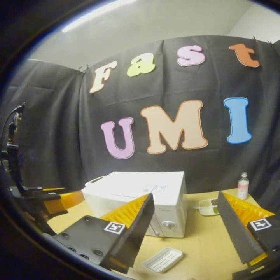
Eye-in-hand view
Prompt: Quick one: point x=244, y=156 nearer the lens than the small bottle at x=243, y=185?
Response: no

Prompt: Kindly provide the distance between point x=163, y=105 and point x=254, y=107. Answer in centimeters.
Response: 56.6 cm

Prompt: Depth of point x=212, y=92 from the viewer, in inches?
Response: 23.2 in

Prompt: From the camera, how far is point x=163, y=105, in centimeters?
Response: 70.7 cm

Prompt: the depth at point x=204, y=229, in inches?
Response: 14.1 in

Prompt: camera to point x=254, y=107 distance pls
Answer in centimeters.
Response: 48.8 cm

